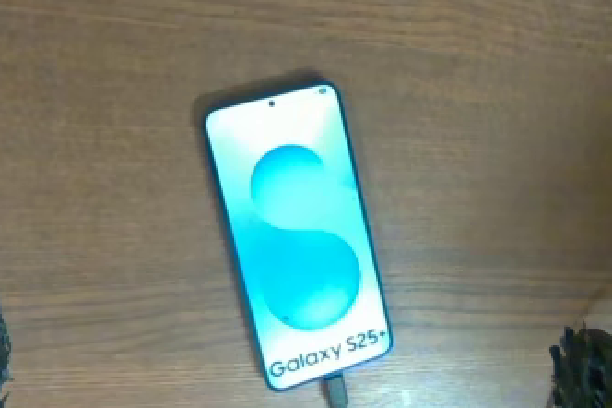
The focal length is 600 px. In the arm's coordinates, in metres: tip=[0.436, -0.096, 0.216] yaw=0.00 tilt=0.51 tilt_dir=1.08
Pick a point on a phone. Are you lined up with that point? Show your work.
Phone: at (279, 143)
Going straight down, the gripper lands at: (182, 203)
Offset right in the image ≈ 0.049 m
Offset up in the image ≈ 0.031 m
Image right, in the arm's axes = (cos(yaw), sin(yaw)) = (cos(0.00), sin(0.00)) = (1.000, 0.000)
Image up, in the arm's axes = (-sin(yaw), cos(yaw)) = (0.000, 1.000)
Move = offset right × image right + offset up × image up = 0.049 × (1.000, 0.000) + 0.031 × (0.000, 1.000) = (0.049, 0.031) m
Target = tip + move = (0.436, -0.096) + (0.049, 0.031) = (0.485, -0.065) m
Distance to move = √(0.049² + 0.031²) = 0.058 m
Lined up (within 0.02 m)? 0.058 ≥ 0.02, so no
